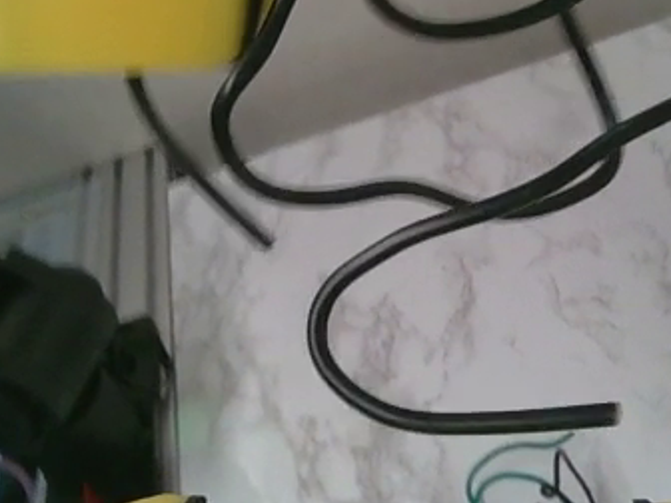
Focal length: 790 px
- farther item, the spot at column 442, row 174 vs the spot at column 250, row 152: spot at column 250, row 152
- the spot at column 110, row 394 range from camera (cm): 46
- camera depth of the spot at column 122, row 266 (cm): 63
